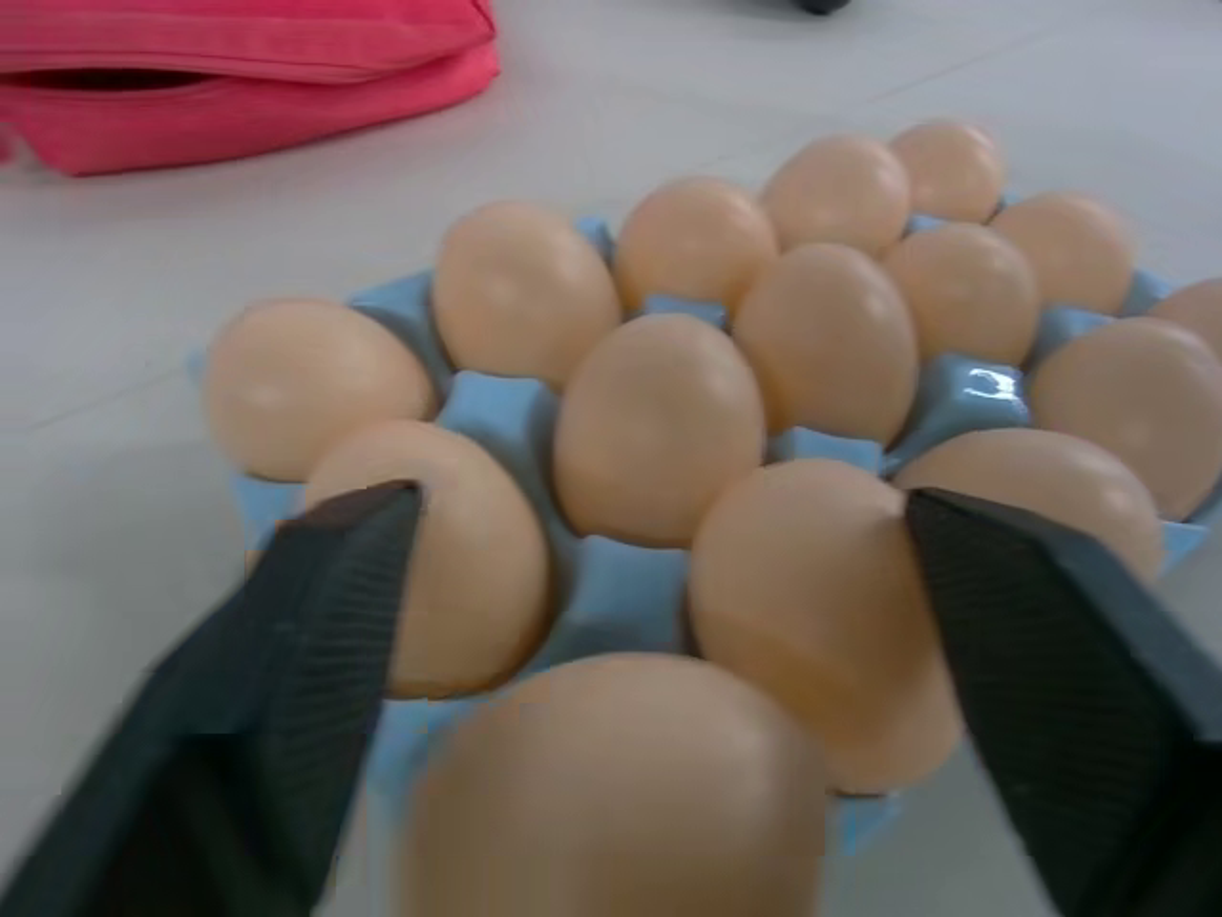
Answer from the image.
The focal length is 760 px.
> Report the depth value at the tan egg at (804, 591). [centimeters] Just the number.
9.8
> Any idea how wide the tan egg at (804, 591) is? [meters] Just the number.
0.030
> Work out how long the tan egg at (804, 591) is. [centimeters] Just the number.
4.6
